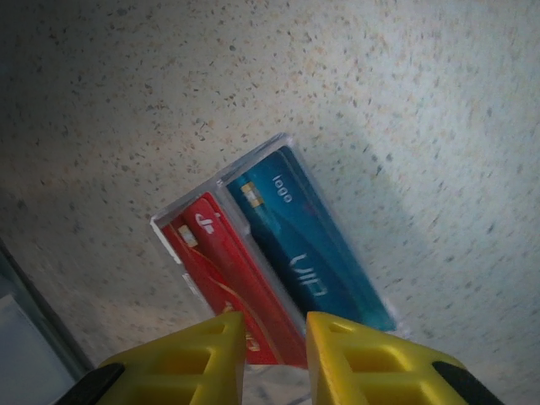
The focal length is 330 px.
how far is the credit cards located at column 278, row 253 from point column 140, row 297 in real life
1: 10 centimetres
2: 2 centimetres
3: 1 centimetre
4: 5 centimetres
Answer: 1
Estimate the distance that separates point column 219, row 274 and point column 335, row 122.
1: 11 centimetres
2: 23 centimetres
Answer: 1
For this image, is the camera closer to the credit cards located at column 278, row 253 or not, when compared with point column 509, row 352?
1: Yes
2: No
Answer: 1
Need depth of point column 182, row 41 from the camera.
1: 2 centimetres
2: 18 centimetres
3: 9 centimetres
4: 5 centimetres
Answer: 2
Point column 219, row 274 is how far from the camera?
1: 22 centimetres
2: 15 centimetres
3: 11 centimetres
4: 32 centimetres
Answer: 2
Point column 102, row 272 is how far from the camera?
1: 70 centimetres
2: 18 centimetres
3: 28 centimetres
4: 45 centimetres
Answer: 2
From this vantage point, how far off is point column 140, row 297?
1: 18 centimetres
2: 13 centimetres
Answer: 1
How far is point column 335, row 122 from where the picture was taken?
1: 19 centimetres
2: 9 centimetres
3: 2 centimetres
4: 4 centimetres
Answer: 1
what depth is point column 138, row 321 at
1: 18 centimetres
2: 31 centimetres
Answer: 1
